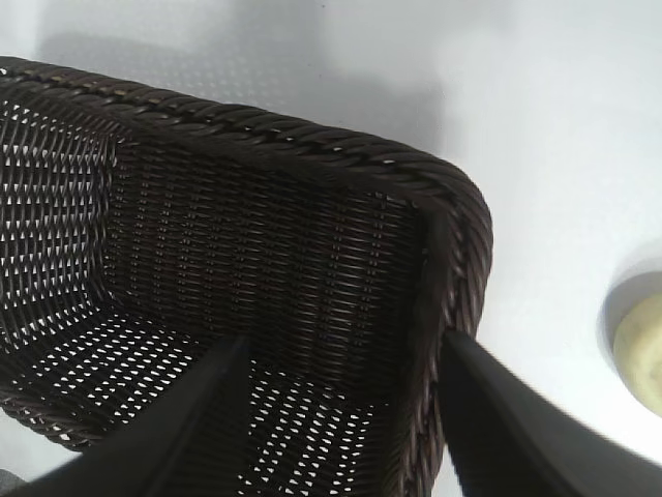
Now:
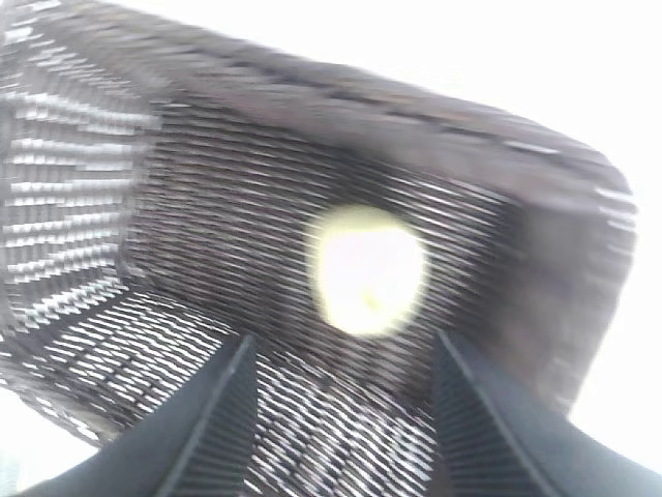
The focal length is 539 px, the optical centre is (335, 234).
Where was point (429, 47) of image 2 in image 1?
[338, 76]
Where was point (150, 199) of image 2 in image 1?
[112, 228]
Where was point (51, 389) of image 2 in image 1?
[29, 403]
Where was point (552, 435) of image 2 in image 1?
on the gripper
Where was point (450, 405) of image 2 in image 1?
on the gripper
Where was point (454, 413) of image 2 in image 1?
on the gripper
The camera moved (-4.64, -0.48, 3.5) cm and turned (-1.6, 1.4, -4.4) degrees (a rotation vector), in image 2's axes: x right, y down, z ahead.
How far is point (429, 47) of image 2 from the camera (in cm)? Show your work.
In image 1: (338, 76)
Lens distortion: small
Without the rotation = (338, 76) rotated by (1.6, -1.4, 4.4) degrees = (338, 60)
Disparity in x = 338 - 429 = -91 px
Pixels from centre = 338 - 335 = 3 px
Depth = (focal length * move right - pixels from centre * move ahead) / disparity = (539 * (-4.64) - 3 * 3.5) / (-91) = (-2500.96 - 10.5) / (-91) = -2511.46 / (-91) = 27.6 cm
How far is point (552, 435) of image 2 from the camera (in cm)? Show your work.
In image 1: it moves with the camera, so can't triangulate
Estimated depth ~ 8.0 cm
